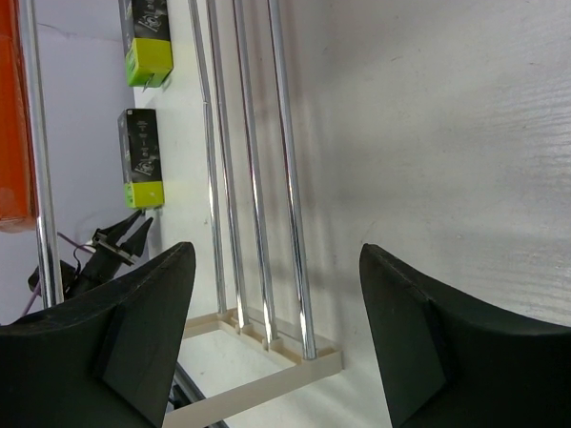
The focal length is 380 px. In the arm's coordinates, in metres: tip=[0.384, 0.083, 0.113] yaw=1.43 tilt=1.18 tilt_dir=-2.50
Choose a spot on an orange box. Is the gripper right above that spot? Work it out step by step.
Orange box: at (5, 204)
Spot straight below the gripper: (440, 218)
Gap right in the image ≈ -0.103 m
Gap up in the image ≈ 0.010 m
Image right, in the arm's axes = (cos(yaw), sin(yaw)) = (cos(1.43), sin(1.43)) = (0.140, 0.990)
Image up, in the arm's axes = (-sin(yaw), cos(yaw)) = (-0.990, 0.140)
Move = gap right · image right + gap up · image up = -0.103 · (0.140, 0.990) + 0.010 · (-0.990, 0.140) = (-0.024, -0.101) m
Target = tip + move = (0.384, 0.083) + (-0.024, -0.101) = (0.360, -0.018) m
Length of the move = √((-0.024)² + (-0.101)²) = 0.104 m
Lined up (within 0.02 m)? 0.104 ≥ 0.02, so no
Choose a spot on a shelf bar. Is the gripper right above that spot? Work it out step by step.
Shelf bar: at (310, 354)
Spot straight below the gripper: (440, 218)
Gap right in the image ≈ -0.083 m
Gap up in the image ≈ -0.114 m
Image right, in the arm's axes = (cos(yaw), sin(yaw)) = (cos(1.43), sin(1.43)) = (0.140, 0.990)
Image up, in the arm's axes = (-sin(yaw), cos(yaw)) = (-0.990, 0.140)
Move = gap right · image right + gap up · image up = -0.083 · (0.140, 0.990) + (-0.114) · (-0.990, 0.140) = (0.101, -0.098) m
Target = tip + move = (0.384, 0.083) + (0.101, -0.098) = (0.485, -0.015) m
Length of the move = √(0.101² + (-0.098)²) = 0.141 m
Lined up (within 0.02 m)? 0.141 ≥ 0.02, so no
